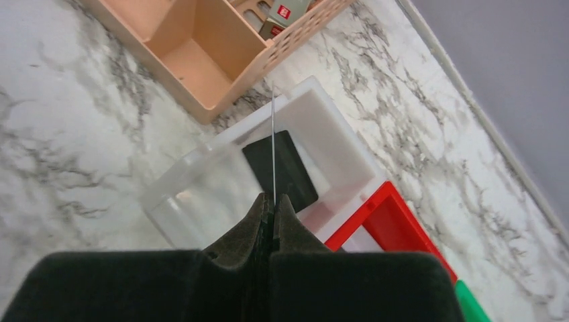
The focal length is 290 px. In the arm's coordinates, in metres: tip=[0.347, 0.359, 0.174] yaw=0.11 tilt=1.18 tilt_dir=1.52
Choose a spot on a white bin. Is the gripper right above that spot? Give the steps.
White bin: at (335, 131)
Where the gripper would land: (224, 222)
Gap right in the image: about 0.086 m
Gap up in the image: about 0.080 m
Image right, in the arm's axes = (cos(yaw), sin(yaw)) = (cos(0.11), sin(0.11)) = (0.994, 0.110)
Image up, in the arm's axes = (-sin(yaw), cos(yaw)) = (-0.110, 0.994)
Move = gap right * image right + gap up * image up = 0.086 * (0.994, 0.110) + 0.080 * (-0.110, 0.994) = (0.077, 0.089) m
New position = tip + move = (0.347, 0.359) + (0.077, 0.089) = (0.424, 0.448) m
Length of the move = sqrt(0.077^2 + 0.089^2) = 0.118 m
Lined up (within 0.02 m)? 0.118 >= 0.02, so no
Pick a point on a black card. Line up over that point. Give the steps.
Black card: at (294, 171)
Where the gripper would land: (224, 222)
Gap right in the image: about 0.071 m
Gap up in the image: about 0.056 m
Image right, in the arm's axes = (cos(yaw), sin(yaw)) = (cos(0.11), sin(0.11)) = (0.994, 0.110)
Image up, in the arm's axes = (-sin(yaw), cos(yaw)) = (-0.110, 0.994)
Move = gap right * image right + gap up * image up = 0.071 * (0.994, 0.110) + 0.056 * (-0.110, 0.994) = (0.064, 0.063) m
New position = tip + move = (0.347, 0.359) + (0.064, 0.063) = (0.411, 0.422) m
Length of the move = sqrt(0.064^2 + 0.063^2) = 0.090 m
Lined up already (within 0.02 m)? 0.090 >= 0.02, so no
